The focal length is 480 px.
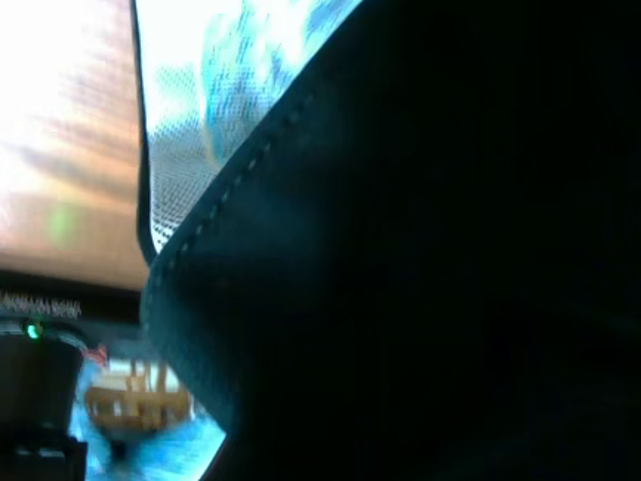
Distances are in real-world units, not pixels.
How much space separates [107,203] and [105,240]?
3.2cm

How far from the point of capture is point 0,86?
176 millimetres

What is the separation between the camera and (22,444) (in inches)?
9.87

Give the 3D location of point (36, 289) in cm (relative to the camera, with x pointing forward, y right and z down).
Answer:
(28.0, -17.1, 2.9)

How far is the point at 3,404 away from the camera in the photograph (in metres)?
0.258

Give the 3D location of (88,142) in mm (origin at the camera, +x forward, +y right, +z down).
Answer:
(203, -102, -43)

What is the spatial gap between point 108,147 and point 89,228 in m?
0.065

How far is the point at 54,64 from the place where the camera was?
0.562ft

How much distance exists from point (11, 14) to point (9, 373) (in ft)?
0.673

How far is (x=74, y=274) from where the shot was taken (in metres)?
0.284

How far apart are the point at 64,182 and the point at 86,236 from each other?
0.043 m

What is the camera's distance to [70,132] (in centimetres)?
19.8

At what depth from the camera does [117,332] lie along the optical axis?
11.59 inches

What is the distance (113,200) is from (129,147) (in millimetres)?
40

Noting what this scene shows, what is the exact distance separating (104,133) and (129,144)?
0.011 meters

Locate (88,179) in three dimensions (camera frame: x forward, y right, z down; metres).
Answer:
(0.222, -0.111, -0.029)

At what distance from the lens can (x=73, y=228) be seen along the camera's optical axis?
0.251 meters

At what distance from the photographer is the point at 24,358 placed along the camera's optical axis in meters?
0.271
